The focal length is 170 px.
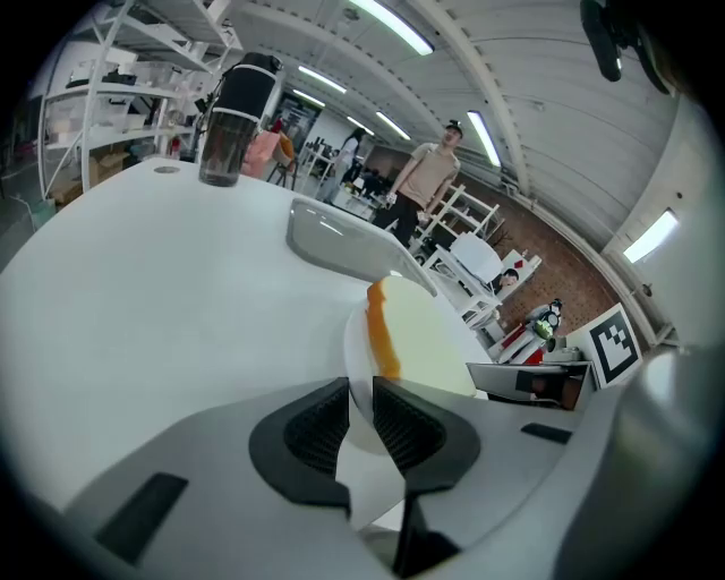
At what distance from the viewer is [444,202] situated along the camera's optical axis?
363.8cm

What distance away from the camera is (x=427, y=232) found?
3.736 meters

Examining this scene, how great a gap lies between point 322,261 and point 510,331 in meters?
3.937

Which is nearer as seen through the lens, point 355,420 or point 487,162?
point 355,420

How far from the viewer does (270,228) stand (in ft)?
0.795

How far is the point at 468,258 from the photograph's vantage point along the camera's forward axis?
4.188 feet

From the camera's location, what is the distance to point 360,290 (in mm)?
255

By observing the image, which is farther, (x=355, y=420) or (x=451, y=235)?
(x=451, y=235)

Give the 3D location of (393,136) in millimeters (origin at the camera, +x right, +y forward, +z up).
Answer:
(1127, 4640, 5297)

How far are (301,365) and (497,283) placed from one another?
3.097 meters

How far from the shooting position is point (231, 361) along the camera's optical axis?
0.102 metres

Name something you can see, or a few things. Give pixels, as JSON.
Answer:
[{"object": "bread", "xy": [421, 335]}]

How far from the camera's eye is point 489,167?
8.682 ft

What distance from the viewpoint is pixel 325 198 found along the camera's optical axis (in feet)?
10.476

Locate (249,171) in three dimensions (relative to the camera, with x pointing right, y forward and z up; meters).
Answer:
(-1.127, 1.359, 1.220)

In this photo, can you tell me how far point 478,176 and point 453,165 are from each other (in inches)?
112.34

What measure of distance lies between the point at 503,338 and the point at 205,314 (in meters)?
3.591
